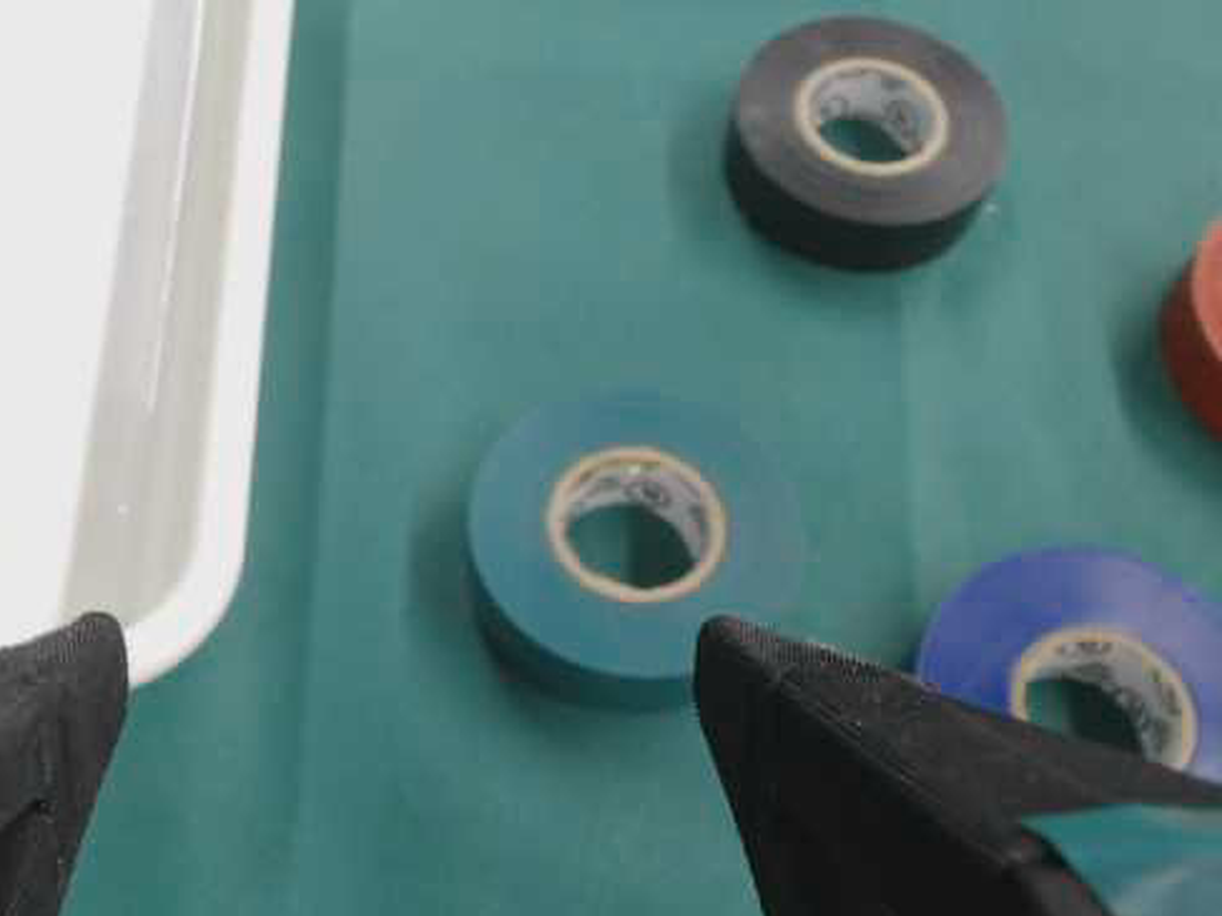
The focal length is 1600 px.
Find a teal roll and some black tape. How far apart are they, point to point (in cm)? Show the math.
Teal roll: at (595, 638), depth ≈ 32.1 cm
Black tape: at (846, 212), depth ≈ 37.3 cm
Difference in the image plane ≈ 11.8 cm
Depth difference = 37.3 - 32.1 = 5.2 cm
Distance = sqrt(difference in the image plane^2 + depth difference^2) = sqrt(11.8^2 + 5.2^2) = 12.9 cm
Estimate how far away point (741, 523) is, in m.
0.34
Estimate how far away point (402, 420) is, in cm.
36.6
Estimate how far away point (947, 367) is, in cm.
37.5
